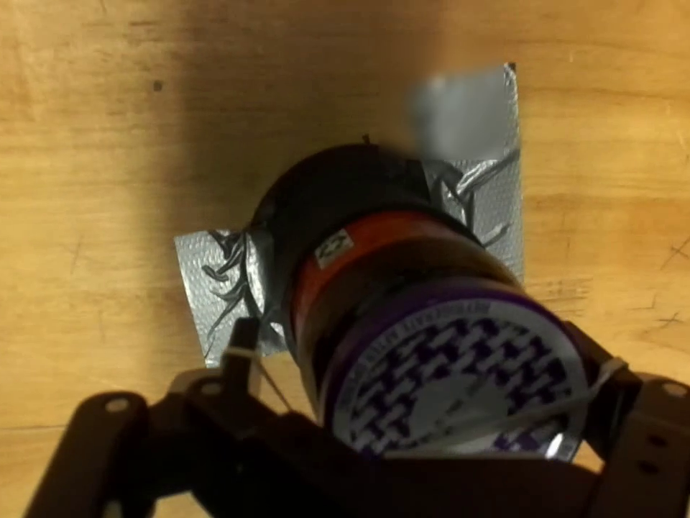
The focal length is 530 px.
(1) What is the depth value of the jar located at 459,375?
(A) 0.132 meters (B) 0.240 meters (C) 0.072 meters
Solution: (A) 0.132 meters
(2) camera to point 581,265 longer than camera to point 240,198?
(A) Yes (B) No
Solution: (A) Yes
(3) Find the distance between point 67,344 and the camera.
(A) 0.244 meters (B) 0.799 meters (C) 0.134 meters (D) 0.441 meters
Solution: (A) 0.244 meters
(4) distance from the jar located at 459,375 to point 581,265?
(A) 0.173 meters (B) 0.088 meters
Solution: (A) 0.173 meters
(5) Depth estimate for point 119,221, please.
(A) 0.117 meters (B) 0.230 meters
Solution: (B) 0.230 meters
